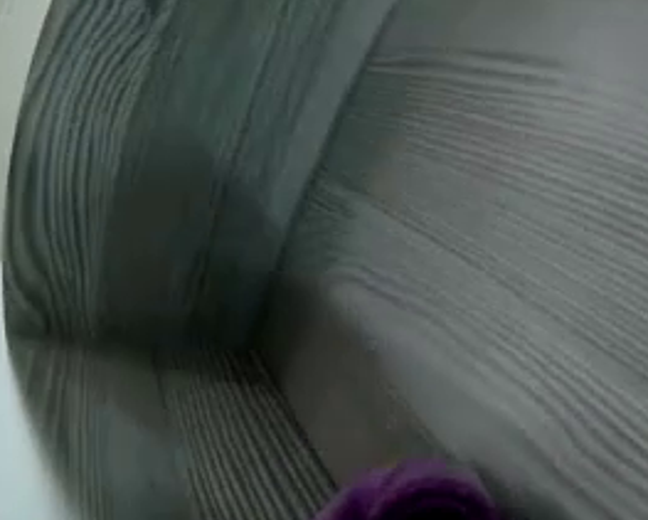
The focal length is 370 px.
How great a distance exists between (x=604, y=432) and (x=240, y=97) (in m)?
0.177

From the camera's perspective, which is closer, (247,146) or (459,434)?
(459,434)

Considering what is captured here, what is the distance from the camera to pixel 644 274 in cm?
5.4

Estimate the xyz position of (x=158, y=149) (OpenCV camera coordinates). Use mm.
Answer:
(-71, -48, 165)

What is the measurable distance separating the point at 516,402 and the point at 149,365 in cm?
16.3

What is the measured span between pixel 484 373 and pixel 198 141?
0.490 feet

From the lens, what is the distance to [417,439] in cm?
9.4

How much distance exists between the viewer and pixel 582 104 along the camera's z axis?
74 mm

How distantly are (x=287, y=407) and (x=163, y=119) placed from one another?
0.437 ft

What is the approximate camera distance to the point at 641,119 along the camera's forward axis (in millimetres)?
61

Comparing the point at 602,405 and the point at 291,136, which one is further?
the point at 291,136

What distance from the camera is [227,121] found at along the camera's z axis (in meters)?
0.168

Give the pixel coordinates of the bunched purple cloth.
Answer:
[395, 516]

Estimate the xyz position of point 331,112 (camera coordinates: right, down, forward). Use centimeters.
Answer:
(0.1, -6.6, 17.1)

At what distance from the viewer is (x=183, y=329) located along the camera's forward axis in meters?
0.192

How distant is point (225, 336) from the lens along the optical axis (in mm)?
198

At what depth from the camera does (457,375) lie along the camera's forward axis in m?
0.087

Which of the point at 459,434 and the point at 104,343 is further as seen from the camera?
the point at 104,343
